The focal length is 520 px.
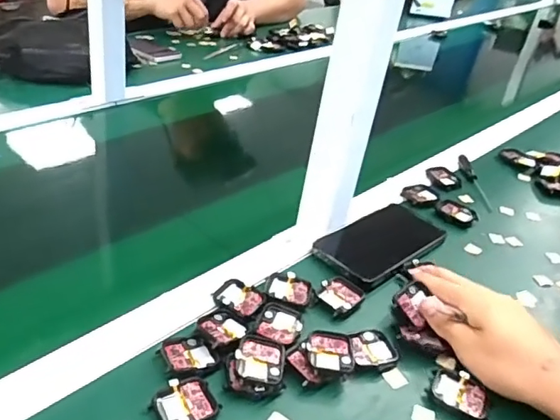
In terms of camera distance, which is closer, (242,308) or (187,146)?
(242,308)

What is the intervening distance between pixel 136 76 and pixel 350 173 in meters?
0.558

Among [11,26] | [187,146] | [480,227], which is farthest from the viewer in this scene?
[187,146]

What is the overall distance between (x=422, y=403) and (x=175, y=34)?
104.6cm

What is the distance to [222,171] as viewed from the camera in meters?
1.377

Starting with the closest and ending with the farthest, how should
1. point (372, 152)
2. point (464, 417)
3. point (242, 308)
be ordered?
1. point (464, 417)
2. point (242, 308)
3. point (372, 152)

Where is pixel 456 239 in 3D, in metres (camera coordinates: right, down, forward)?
(0.205, 0.034, 0.639)

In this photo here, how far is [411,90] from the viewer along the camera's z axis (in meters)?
2.101

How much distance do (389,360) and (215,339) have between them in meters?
0.147

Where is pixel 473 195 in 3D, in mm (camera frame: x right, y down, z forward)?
(255, -19, 727)

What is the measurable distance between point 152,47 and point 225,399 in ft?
2.905

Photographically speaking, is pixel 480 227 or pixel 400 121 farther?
pixel 400 121

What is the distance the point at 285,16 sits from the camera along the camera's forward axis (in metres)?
1.362

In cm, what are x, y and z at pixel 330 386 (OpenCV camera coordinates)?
(3.9, 14.0, 42.4)

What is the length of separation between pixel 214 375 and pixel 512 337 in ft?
0.775

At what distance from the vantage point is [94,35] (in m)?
0.767

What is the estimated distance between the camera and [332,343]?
1.466 feet

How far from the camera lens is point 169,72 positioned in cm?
99.0

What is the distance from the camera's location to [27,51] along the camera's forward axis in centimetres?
82.9

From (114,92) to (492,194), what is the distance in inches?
22.83

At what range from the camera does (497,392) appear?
0.438 m

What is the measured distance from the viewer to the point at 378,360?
449 millimetres

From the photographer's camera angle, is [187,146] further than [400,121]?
No
